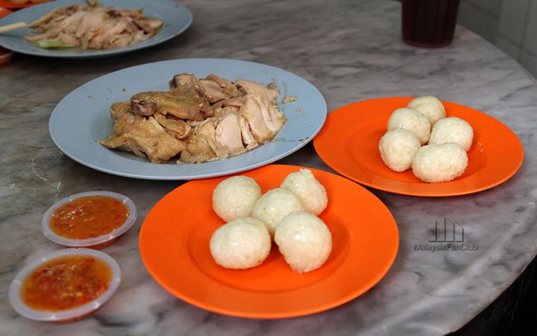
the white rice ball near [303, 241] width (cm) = 4.2
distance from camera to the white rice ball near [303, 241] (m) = 0.572
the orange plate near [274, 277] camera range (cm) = 58.2
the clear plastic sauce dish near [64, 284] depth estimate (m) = 0.567
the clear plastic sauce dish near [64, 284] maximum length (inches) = 3.1
